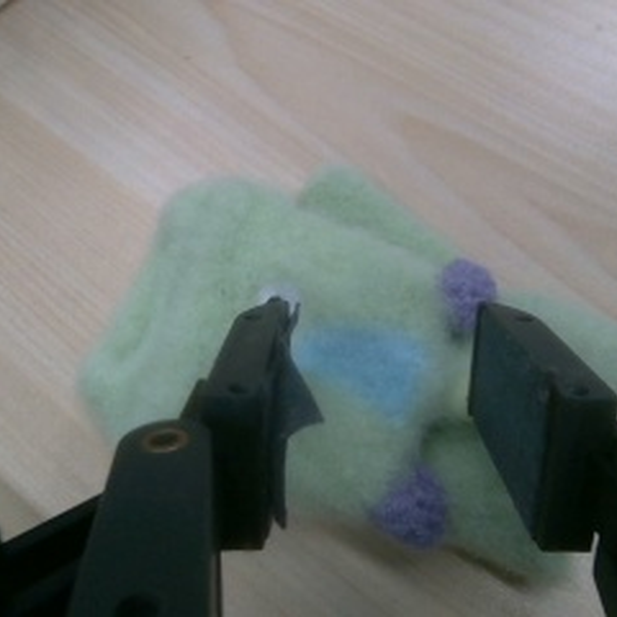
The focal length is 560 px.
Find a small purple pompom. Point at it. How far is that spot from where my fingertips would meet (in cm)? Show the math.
Where the fingertips would meet: pixel (374, 351), depth ≈ 11.2 cm
Small purple pompom: pixel (469, 289), depth ≈ 12.1 cm
Ahead = object depth − fingertip depth = 12.1 − 11.2 = 0.9 cm
Right of the fingertips ≈ 2.1 cm
Down from the fingertips ≈ -1.3 cm
Straight-line distance = √(ahead² + right² + down²) = √(0.9² + 2.1² + (-1.3)²) = 2.6 cm
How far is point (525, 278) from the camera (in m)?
0.142
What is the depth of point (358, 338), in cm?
11.7
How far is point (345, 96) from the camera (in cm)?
16.6
